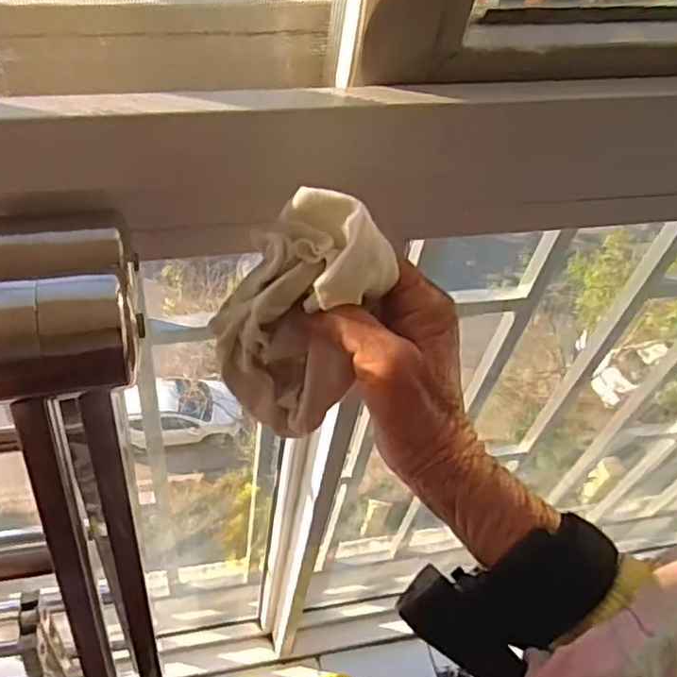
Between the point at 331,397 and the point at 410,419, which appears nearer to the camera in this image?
the point at 410,419

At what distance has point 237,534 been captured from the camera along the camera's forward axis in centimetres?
117.4

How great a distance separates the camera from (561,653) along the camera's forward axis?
0.856ft

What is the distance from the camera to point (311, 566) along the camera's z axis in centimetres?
118.4

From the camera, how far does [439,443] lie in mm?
293

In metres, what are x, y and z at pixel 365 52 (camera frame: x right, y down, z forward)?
(0.012, -0.136, 0.309)

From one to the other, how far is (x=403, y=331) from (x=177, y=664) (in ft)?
3.172

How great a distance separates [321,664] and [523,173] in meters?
0.966

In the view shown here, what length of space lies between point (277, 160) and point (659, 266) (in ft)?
1.817

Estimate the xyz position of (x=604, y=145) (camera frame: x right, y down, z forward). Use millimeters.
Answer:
(152, -111, 387)

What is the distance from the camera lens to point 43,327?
235 millimetres

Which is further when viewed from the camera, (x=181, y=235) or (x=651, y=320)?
(x=651, y=320)

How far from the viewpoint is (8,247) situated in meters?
0.276

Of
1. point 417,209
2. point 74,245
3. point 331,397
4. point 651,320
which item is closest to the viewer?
point 74,245

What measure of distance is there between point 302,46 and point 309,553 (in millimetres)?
1025

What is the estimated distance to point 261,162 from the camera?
34.0cm

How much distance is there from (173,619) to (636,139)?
0.977m

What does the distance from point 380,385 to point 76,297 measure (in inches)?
5.31

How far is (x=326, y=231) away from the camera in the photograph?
0.972 feet

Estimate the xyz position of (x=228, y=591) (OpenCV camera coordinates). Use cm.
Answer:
(-18.5, 42.3, 105.5)

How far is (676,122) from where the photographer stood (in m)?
0.388

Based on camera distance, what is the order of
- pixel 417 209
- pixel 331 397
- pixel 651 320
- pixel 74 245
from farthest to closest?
pixel 651 320, pixel 417 209, pixel 331 397, pixel 74 245

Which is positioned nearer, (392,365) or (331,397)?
(392,365)
